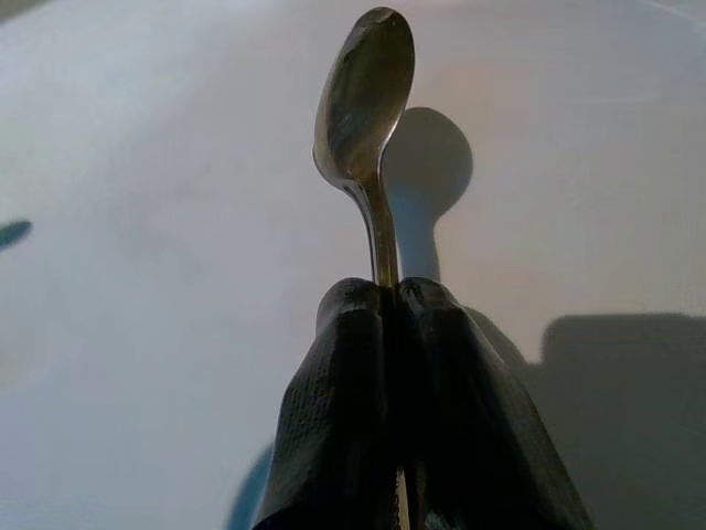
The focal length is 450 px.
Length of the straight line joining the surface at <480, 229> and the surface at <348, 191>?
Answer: around 4.4 cm
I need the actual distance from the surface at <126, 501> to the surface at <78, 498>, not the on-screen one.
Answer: around 1.2 cm
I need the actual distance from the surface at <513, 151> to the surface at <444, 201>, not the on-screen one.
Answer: around 3.6 cm
